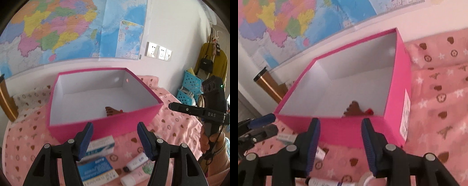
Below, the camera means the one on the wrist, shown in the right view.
closer one (the spot at pixel (262, 34), the spot at pixel (351, 106)):
the spot at pixel (351, 106)
the spot at pixel (354, 103) distance from viewpoint:
30 centimeters
line length the spot at pixel (391, 154) to the spot at pixel (351, 106):
23 centimeters
